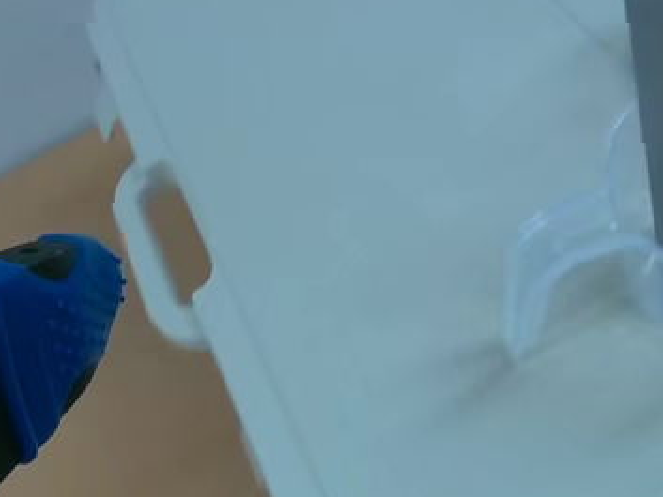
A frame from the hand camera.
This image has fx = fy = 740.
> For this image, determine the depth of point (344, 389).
about 13.4 inches
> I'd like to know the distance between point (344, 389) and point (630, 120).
about 8.0 inches
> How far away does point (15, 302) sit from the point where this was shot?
about 3.6 inches
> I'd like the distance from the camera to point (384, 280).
about 14.5 inches
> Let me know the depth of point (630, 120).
about 14.9 inches
